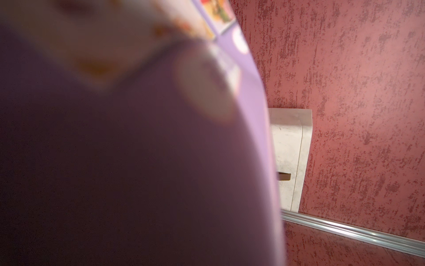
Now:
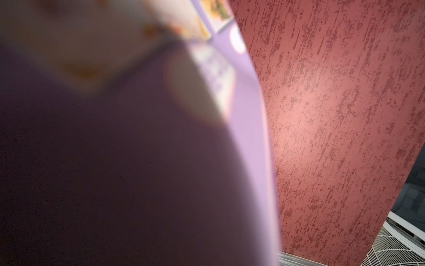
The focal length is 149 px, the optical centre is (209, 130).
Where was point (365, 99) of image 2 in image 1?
out of view
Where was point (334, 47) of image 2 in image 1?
out of view
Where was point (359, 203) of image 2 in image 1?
out of view
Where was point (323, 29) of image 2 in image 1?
out of view
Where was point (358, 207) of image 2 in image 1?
out of view
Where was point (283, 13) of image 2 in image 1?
out of view
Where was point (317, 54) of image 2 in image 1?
out of view
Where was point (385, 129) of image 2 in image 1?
out of view
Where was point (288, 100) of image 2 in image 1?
[375, 40]
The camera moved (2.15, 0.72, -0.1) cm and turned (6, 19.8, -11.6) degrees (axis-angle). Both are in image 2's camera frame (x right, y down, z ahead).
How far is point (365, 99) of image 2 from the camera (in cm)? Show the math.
Match in image 1: out of view, so can't triangulate
Depth ≈ 54.9 cm
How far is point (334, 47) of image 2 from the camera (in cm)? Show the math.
Match in image 1: out of view, so can't triangulate
Depth ≈ 53.4 cm
